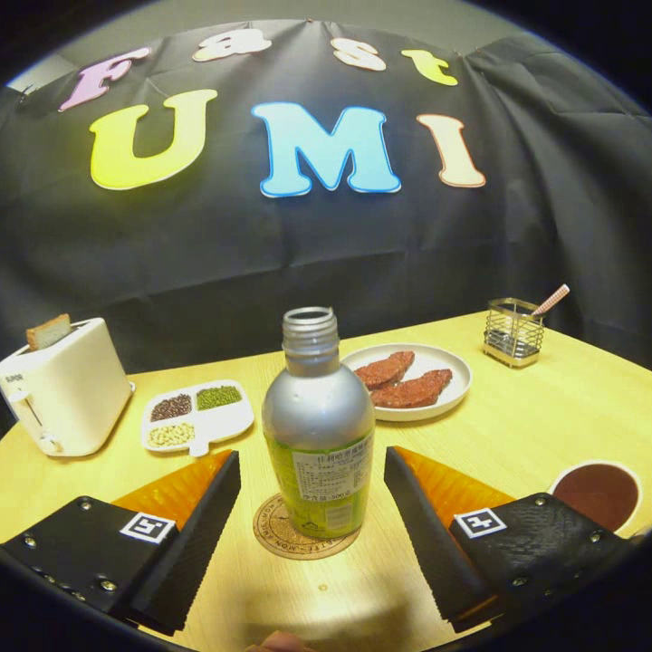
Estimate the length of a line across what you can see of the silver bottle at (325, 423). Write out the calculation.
Actual size: about 5.5 cm
Edge pixels: (262, 423), (374, 423)
Size in pixels = 374 - 262 = 112 px
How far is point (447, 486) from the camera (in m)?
0.095
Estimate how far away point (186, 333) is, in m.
0.590
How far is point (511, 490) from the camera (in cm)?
19.0
